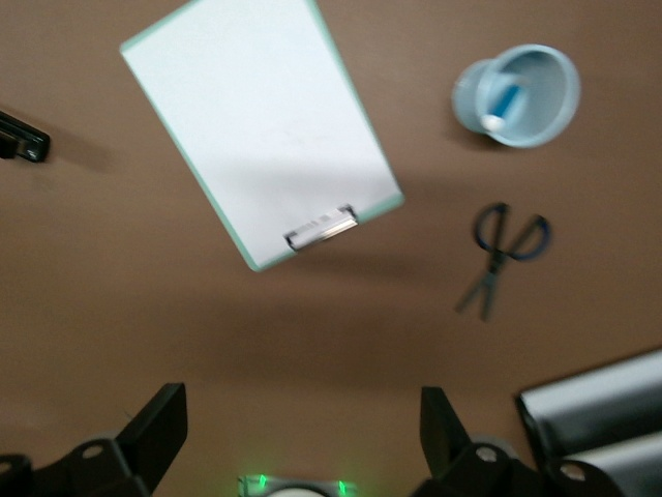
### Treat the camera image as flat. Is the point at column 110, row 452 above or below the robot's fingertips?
below

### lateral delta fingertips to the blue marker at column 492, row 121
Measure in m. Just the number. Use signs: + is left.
-0.159

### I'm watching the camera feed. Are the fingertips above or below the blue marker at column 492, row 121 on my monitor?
below

